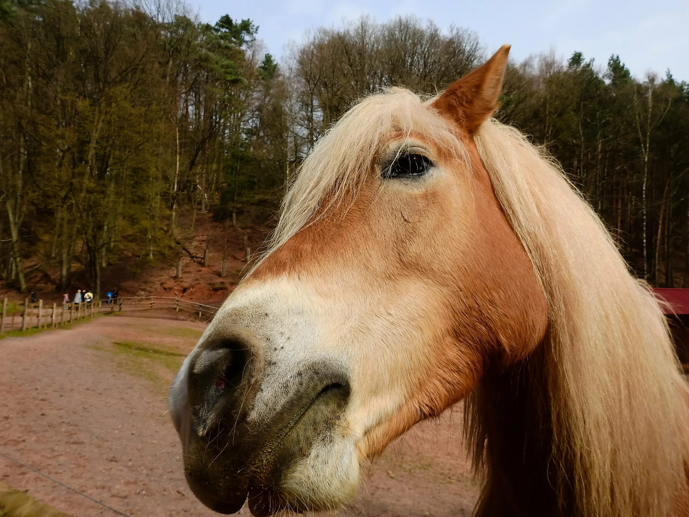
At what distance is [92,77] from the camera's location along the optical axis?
26.3m

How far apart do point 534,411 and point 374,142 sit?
3.89ft

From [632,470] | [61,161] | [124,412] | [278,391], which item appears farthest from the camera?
[61,161]

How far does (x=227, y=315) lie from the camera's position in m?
1.17

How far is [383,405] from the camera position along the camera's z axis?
125cm

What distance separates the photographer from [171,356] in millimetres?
13791

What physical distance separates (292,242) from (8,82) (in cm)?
3238

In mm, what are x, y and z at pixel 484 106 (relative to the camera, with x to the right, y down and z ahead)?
(565, -612, 1700)

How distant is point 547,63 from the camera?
82.4 ft

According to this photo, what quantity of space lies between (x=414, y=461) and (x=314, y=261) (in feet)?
22.0

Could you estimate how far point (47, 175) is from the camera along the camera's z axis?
80.0 feet

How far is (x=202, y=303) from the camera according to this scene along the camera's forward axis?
26.2m

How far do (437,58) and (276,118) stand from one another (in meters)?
8.88

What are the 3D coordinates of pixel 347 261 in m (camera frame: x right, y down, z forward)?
(0.01, 0.01, 1.37)

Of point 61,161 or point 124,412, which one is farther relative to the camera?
point 61,161

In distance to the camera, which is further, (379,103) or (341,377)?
(379,103)

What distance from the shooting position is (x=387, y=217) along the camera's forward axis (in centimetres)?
147

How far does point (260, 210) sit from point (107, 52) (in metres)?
13.2

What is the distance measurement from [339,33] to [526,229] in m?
21.7

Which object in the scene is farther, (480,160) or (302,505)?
(480,160)

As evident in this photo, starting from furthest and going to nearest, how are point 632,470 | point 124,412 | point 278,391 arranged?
point 124,412
point 632,470
point 278,391

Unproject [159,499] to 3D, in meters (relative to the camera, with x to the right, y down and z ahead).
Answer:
(-2.08, 2.71, 4.94)

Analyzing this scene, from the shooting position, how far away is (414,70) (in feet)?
63.0
